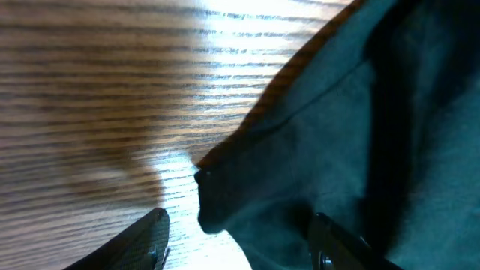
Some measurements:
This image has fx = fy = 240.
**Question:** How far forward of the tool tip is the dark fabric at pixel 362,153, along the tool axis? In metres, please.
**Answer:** 0.024 m

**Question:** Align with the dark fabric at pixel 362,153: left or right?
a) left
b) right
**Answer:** b)

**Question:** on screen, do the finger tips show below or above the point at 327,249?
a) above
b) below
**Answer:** a)

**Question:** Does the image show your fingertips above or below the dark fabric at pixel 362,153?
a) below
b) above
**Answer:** a)

